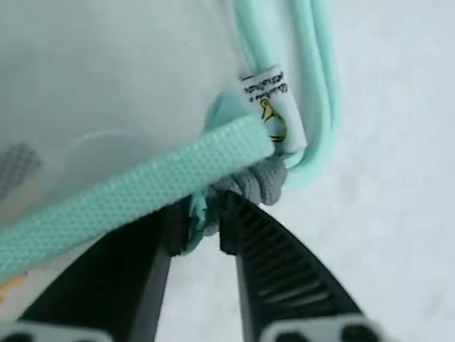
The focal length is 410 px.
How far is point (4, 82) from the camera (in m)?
0.132
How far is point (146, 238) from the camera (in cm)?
11.2
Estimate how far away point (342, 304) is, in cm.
8.8
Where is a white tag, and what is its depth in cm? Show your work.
Position in the image: (265, 90)
Opposite edges: (259, 74), (293, 152)
Size in the image = √((293 - 259)² + (152 - 74)²) = 85 px
Real size ≈ 3.4 cm
Depth = focal length · real size / size in the image = 410 · 3.4 / 85 = 16.4 cm
